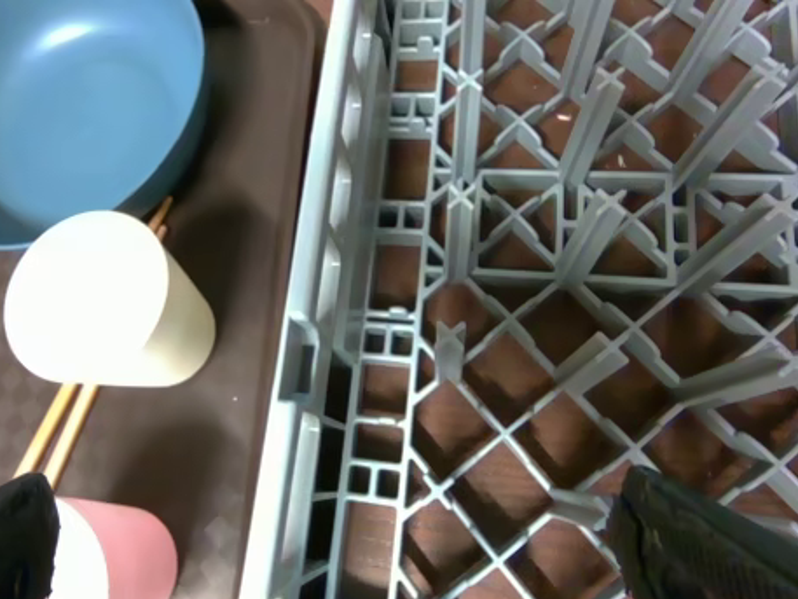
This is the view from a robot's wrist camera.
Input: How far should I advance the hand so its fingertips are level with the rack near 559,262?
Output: 17.7 cm
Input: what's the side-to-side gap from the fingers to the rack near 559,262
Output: 10.8 cm right
